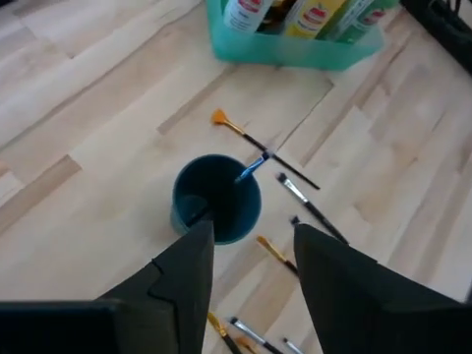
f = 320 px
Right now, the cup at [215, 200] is 0.26 m from the gripper tips.
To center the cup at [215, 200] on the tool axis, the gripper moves 0.02 m to the left and 0.09 m down.
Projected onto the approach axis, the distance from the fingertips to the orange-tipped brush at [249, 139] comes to 0.32 m.
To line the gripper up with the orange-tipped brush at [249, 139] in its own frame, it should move 0.02 m to the right and 0.04 m down.
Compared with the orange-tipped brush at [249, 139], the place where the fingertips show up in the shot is lower.
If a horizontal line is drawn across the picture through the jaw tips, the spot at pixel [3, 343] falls below it.
